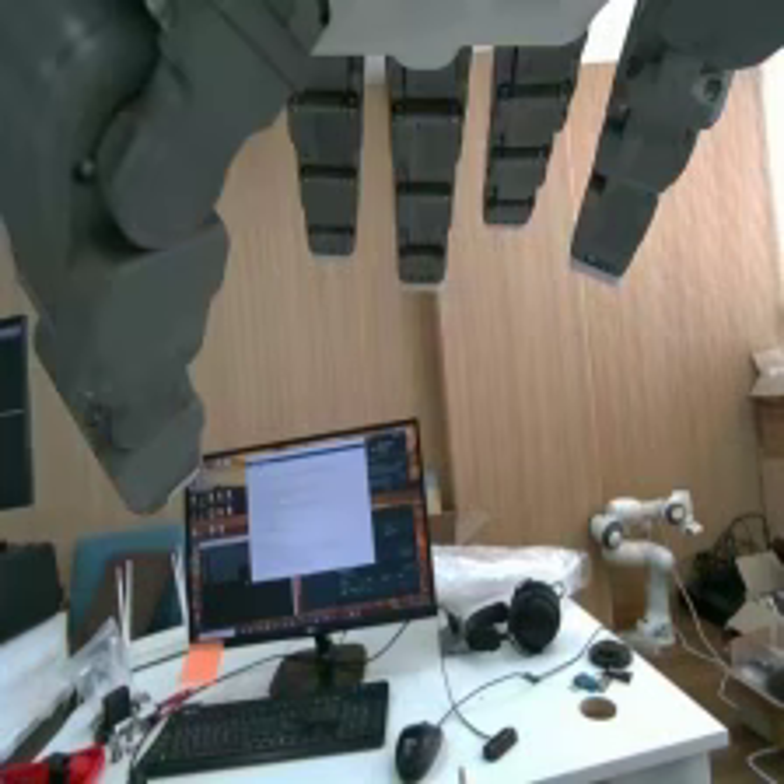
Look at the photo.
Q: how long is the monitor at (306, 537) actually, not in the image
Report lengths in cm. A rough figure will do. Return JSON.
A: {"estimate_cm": 53}
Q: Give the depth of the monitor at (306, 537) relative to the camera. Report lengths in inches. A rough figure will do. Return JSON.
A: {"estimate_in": 41}
